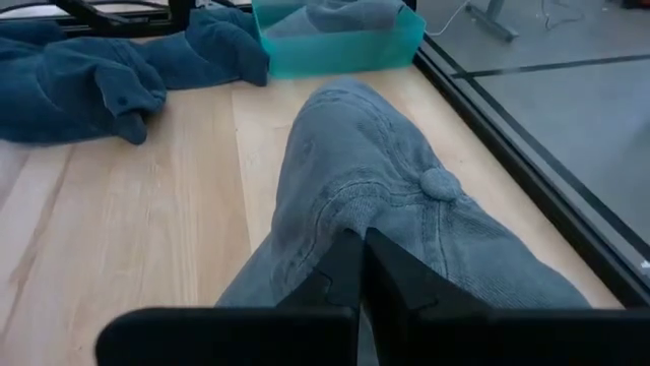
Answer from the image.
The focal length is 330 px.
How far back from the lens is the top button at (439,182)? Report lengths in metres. 0.125
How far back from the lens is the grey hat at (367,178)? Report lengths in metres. 0.116
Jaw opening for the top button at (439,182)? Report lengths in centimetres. 1.5
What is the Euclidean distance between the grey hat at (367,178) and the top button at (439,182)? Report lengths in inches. 1.2
